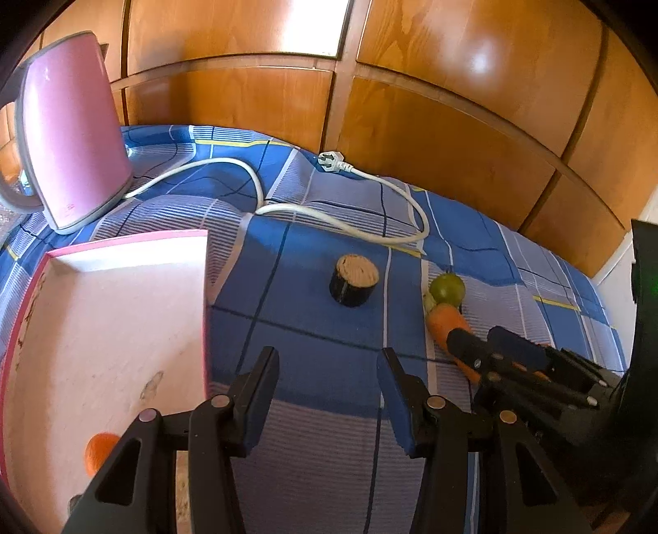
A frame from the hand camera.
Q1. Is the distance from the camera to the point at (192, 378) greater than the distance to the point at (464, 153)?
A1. No

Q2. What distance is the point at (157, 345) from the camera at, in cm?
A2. 13.7 cm

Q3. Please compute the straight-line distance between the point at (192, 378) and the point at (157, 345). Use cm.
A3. 3.6 cm

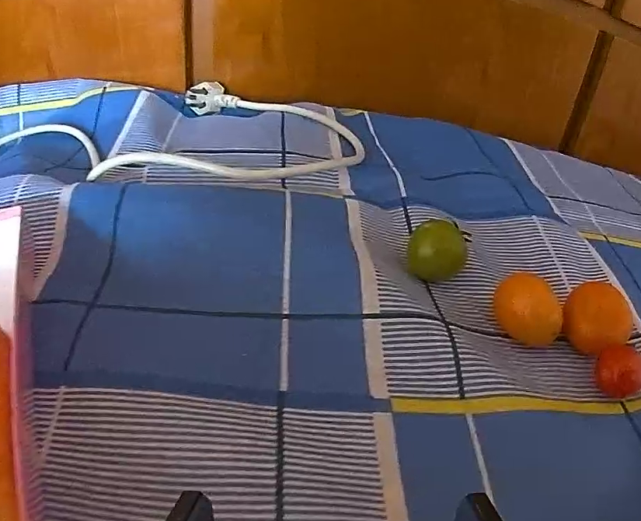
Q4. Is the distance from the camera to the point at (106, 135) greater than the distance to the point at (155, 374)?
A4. Yes

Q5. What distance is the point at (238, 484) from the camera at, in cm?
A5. 15.0 cm

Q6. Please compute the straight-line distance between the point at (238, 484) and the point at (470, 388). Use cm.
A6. 10.8 cm

